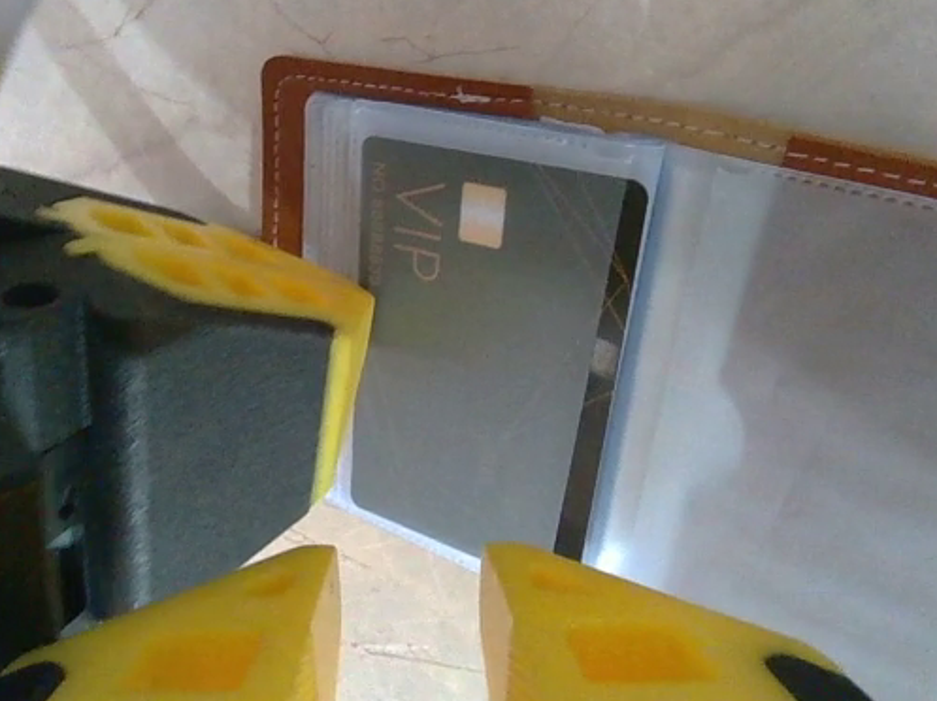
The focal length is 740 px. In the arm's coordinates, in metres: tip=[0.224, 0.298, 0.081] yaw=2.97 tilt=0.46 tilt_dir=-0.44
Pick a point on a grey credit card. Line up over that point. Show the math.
Grey credit card: at (494, 260)
Where the gripper would land: (533, 399)
Gap right in the picture ≈ -0.009 m
Gap up in the picture ≈ 0.026 m
Picture right, in the arm's axes = (cos(yaw), sin(yaw)) = (cos(2.97), sin(2.97)) = (-0.985, 0.171)
Picture up, in the arm's axes = (-sin(yaw), cos(yaw)) = (-0.171, -0.985)
Move = gap right * picture right + gap up * picture up = -0.009 * (-0.985, 0.171) + 0.026 * (-0.171, -0.985) = (0.004, -0.027) m
Goal = tip + move = (0.224, 0.298) + (0.004, -0.027) = (0.228, 0.271) m
Distance to move = sqrt(0.004^2 + (-0.027)^2) = 0.027 m
Already lined up (within 0.02 m)? 0.027 >= 0.02, so no
